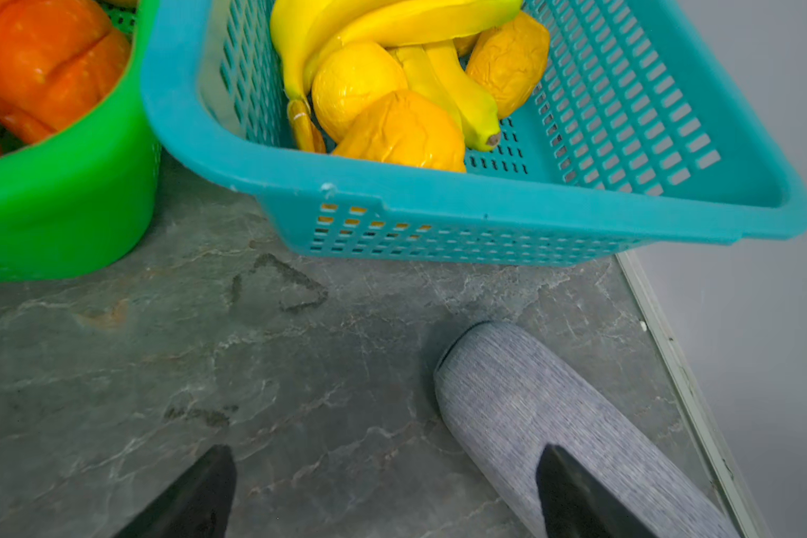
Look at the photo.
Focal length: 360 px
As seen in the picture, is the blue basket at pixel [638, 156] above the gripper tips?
Yes
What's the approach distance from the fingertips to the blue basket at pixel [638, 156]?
Approx. 0.16 m
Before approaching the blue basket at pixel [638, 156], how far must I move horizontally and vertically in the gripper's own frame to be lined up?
Right by 0.16 m / up by 0.04 m
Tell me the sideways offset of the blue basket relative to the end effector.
Right by 0.16 m
